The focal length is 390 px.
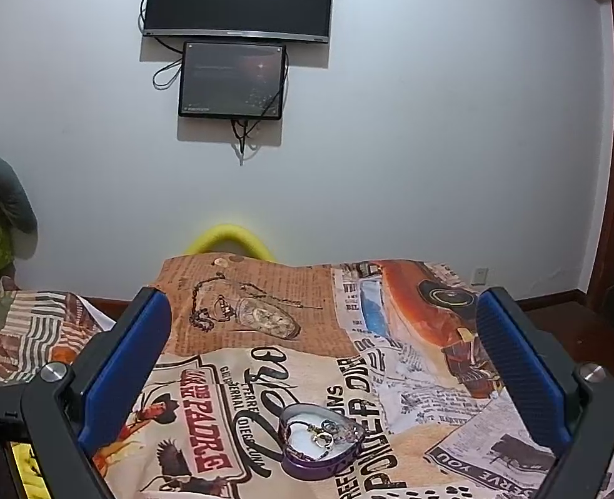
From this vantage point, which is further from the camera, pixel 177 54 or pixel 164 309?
pixel 177 54

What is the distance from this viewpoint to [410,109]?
5.022 feet

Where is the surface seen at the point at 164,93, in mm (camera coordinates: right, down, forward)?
(-578, -599, 1363)

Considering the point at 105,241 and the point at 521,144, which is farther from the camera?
the point at 521,144

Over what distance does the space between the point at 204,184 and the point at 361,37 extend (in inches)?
35.04

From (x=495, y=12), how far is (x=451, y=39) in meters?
0.324

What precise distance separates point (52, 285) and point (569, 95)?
9.331ft

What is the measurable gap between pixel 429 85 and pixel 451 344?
120.7cm

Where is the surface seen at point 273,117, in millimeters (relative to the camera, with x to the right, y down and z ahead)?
(-130, -496, 1398)

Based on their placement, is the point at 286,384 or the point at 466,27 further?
the point at 466,27

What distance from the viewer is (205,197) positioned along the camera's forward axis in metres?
1.522

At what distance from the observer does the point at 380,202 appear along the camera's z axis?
1643 millimetres

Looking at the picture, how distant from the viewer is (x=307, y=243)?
5.415ft

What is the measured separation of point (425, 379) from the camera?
1.982 feet

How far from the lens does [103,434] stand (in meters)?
0.077

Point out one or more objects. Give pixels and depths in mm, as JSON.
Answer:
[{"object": "purple heart-shaped tin", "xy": [320, 444], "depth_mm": 408}, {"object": "smaller screen", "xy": [232, 80], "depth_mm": 1319}]

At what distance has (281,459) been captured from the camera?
0.400 meters

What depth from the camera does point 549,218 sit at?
1840 mm
